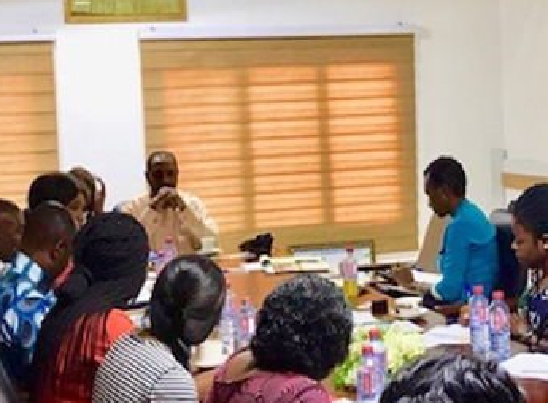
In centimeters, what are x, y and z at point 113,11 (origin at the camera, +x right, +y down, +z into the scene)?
(-101, -120, 753)

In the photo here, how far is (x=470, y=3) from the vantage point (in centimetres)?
805

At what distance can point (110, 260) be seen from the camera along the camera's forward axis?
3054 mm

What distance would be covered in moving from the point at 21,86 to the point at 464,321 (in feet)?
14.1

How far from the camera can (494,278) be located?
4732 millimetres

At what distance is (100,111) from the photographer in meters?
7.53

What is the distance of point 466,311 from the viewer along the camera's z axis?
3.97 meters

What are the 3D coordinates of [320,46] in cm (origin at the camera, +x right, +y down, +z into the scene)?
(31, -103, 779)

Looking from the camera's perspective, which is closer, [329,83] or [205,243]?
[205,243]

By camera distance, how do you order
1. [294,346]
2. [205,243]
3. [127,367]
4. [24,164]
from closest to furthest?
1. [294,346]
2. [127,367]
3. [205,243]
4. [24,164]

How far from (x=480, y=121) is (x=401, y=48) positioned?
779 mm

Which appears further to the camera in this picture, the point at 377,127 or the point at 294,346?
the point at 377,127

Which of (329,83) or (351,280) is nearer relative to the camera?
(351,280)

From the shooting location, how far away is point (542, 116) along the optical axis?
7.65 m

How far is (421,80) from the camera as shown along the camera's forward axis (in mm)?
7999

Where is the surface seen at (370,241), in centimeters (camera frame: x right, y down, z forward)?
(66, 28, 794)

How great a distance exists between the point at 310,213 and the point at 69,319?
4.94 metres

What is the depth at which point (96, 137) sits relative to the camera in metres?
7.53

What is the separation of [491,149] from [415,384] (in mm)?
6783

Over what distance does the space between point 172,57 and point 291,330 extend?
5.66 meters

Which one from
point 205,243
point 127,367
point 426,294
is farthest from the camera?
point 205,243

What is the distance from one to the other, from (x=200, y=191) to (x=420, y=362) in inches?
242

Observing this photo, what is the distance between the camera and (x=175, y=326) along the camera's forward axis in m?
2.63
